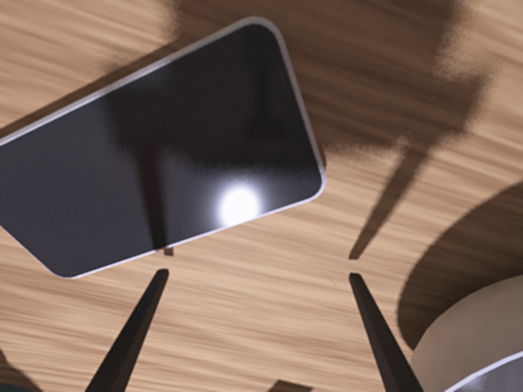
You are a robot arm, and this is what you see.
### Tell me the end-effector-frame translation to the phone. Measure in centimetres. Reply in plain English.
Head 3.7 centimetres left, 6.4 centimetres up and 0.0 centimetres back.

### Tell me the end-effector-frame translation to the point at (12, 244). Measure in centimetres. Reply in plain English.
Head 12.9 centimetres left, 1.1 centimetres up and 0.8 centimetres forward.

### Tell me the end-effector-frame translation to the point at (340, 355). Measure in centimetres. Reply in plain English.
Head 5.7 centimetres right, 8.9 centimetres down and 0.9 centimetres forward.

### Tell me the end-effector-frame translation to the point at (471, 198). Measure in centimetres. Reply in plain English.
Head 9.8 centimetres right, 4.1 centimetres up and 0.8 centimetres forward.

